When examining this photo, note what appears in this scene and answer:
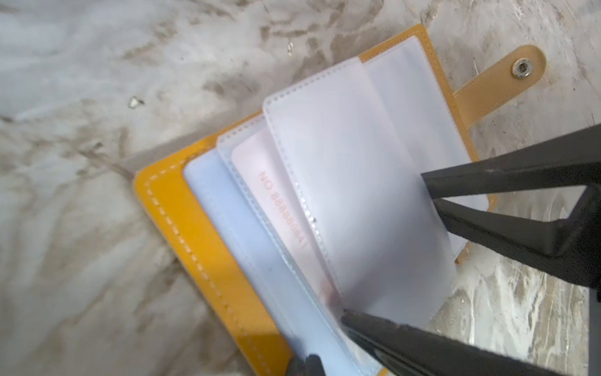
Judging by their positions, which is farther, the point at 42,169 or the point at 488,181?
the point at 488,181

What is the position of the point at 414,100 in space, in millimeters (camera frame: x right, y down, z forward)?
(54, -38, 143)

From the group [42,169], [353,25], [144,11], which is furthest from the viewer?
[353,25]

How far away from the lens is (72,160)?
8.0 centimetres

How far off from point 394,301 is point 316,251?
39 millimetres

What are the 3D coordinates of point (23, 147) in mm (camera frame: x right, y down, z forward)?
(-69, -9, 76)

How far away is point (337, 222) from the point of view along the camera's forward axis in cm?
10.2

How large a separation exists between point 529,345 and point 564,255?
0.096 m

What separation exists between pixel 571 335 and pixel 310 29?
0.249 m

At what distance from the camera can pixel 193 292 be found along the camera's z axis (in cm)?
8.7

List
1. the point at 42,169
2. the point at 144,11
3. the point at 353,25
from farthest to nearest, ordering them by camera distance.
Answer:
the point at 353,25, the point at 144,11, the point at 42,169

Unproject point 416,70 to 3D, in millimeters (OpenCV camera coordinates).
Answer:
(57, -53, 148)

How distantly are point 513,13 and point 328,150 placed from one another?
9.88 inches

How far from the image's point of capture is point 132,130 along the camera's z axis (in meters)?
0.089

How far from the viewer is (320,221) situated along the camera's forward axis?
9.9cm

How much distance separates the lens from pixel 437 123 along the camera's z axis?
0.493 ft

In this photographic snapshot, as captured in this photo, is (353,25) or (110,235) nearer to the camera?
(110,235)

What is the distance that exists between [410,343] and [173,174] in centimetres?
7.8

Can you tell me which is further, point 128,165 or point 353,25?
point 353,25

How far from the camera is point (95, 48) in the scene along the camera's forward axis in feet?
0.293

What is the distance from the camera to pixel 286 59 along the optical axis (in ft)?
0.405

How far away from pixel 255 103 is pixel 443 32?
14.4cm

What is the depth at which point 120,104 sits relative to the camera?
0.293 ft
